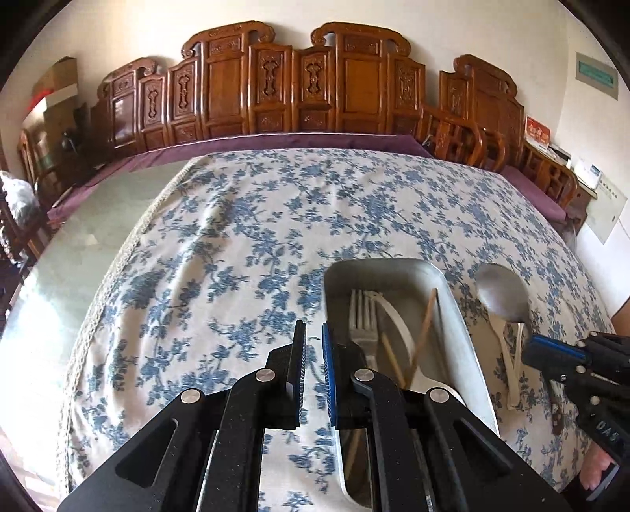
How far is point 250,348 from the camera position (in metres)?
0.22

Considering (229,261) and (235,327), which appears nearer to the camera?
(235,327)

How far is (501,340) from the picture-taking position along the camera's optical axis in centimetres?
21.7

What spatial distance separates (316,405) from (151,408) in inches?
6.29

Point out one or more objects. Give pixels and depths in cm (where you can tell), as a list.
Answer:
- metal spoon (502, 294)
- white plastic utensil (398, 323): 22.9 cm
- metal tray (469, 347): 16.6 cm
- metal fork (360, 315): 23.6 cm
- blue-flowered tablecloth (236, 236): 33.0 cm

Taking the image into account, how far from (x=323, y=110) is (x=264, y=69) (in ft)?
1.27

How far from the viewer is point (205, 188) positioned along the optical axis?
435 mm

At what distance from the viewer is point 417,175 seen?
50.0cm

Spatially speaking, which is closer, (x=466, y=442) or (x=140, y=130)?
(x=466, y=442)

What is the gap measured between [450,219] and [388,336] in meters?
0.28

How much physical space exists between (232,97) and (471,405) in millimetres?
1399

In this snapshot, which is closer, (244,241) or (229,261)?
(229,261)

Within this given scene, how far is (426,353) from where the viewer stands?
0.21 meters

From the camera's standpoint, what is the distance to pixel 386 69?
88.9cm

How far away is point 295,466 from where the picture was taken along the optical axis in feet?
0.47

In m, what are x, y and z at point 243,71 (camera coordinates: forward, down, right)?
(0.890, -0.996, -0.361)

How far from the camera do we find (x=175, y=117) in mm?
988

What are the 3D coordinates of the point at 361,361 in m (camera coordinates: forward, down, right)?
(0.088, 0.036, 0.018)
